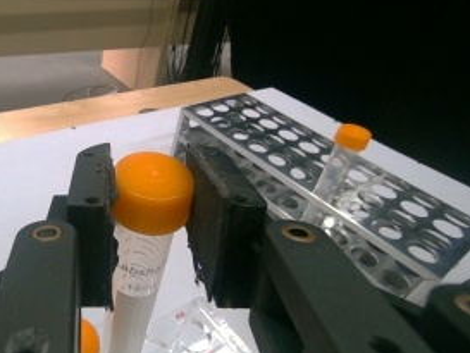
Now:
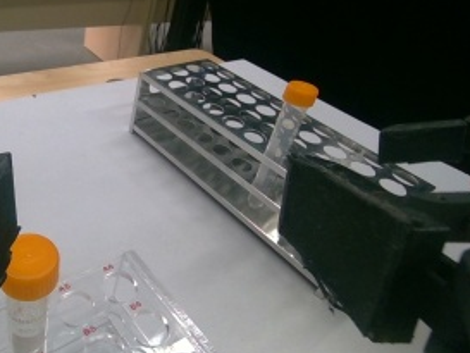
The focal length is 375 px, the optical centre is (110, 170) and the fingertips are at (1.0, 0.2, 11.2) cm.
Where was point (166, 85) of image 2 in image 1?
[208, 121]
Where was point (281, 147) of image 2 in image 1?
[329, 186]
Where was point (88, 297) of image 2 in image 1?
[164, 344]
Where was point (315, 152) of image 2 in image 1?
[364, 191]
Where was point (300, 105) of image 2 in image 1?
[353, 148]
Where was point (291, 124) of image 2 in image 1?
[339, 163]
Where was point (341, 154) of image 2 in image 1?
[391, 193]
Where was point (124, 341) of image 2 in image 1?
out of view
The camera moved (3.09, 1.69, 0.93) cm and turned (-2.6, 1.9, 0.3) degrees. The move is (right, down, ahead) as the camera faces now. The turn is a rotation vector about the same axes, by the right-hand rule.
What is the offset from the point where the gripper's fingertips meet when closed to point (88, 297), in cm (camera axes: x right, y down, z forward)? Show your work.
In image 1: (164, 344)
Lens distortion: small
Corrected for the turn = (164, 344) rotated by (2.6, -1.9, -0.3) degrees = (151, 323)
Disparity in x = 151 − 88 = 63 px
Pixels from centre = 151 − 110 = 41 px
Depth = (focal length × move right − pixels from centre × move ahead) ÷ disparity = (375 × 3.09 − 41 × 0.93) ÷ 63 = (1158.75 − 38.13) ÷ 63 = 1120.62 ÷ 63 = 17.8 cm
Right of the camera = (x − centre x) × depth ÷ focal length = (88 − 110) × 17.8 ÷ 375 = -1.0 cm
Down from the camera = (y − centre y) × depth ÷ focal length = (297 − 170) × 17.8 ÷ 375 = 6.0 cm
Offset = (right, down, depth) − fingertips = (-1.0, 6.0, 17.8) − (1.0, 0.2, 11.2) = (-2.0, 5.8, 6.6) cm
Between the fingers? no
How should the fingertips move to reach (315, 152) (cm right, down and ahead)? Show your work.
In image 1: (364, 191)
Lens distortion: small
Corrected for the turn = (364, 191) rotated by (2.6, -1.9, -0.3) degrees = (346, 172)
Disparity in x = 346 − 315 = 31 px
Pixels from centre = 346 − 110 = 236 px
Depth = (focal length × move right − pixels from centre × move ahead) ÷ disparity = (375 × 3.09 − 236 × 0.93) ÷ 31 = (1158.75 − 219.48) ÷ 31 = 939.27 ÷ 31 = 30.3 cm
Right of the camera ≈ 16.7 cm
Down from the camera ≈ -1.5 cm
Offset = (right, down, depth) − fingertips = (16.7, -1.5, 30.3) − (1.0, 0.2, 11.2) = (15.7, -1.7, 19.1) cm
Between the fingers? no
